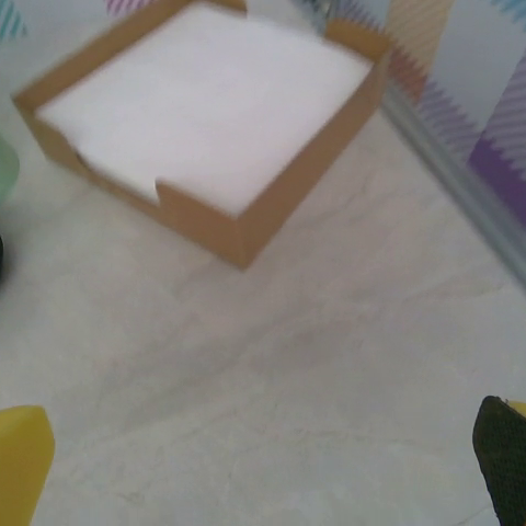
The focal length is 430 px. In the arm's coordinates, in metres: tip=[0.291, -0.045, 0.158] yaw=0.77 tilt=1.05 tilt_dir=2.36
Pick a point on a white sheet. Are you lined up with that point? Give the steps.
White sheet: at (206, 109)
Where the gripper would land if lowered vertically: (276, 499)
Gap right in the image ≈ -0.044 m
Gap up in the image ≈ 0.248 m
Image right, in the arm's axes = (cos(yaw), sin(yaw)) = (cos(0.77), sin(0.77)) = (0.718, 0.696)
Image up, in the arm's axes = (-sin(yaw), cos(yaw)) = (-0.696, 0.718)
Move = gap right · image right + gap up · image up = -0.044 · (0.718, 0.696) + 0.248 · (-0.696, 0.718) = (-0.204, 0.147) m
Target = tip + move = (0.291, -0.045) + (-0.204, 0.147) = (0.087, 0.102) m
Distance to move = √((-0.204)² + 0.147²) = 0.251 m
Lined up (within 0.02 m)? 0.251 ≥ 0.02, so no
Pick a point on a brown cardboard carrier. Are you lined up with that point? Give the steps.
Brown cardboard carrier: at (236, 238)
Where the gripper would land if lowered vertically: (276, 499)
Gap right in the image ≈ -0.020 m
Gap up in the image ≈ 0.135 m
Image right, in the arm's axes = (cos(yaw), sin(yaw)) = (cos(0.77), sin(0.77)) = (0.718, 0.696)
Image up, in the arm's axes = (-sin(yaw), cos(yaw)) = (-0.696, 0.718)
Move = gap right · image right + gap up · image up = -0.020 · (0.718, 0.696) + 0.135 · (-0.696, 0.718) = (-0.108, 0.083) m
Target = tip + move = (0.291, -0.045) + (-0.108, 0.083) = (0.183, 0.038) m
Distance to move = √((-0.108)² + 0.083²) = 0.136 m
Lined up (within 0.02 m)? 0.136 ≥ 0.02, so no
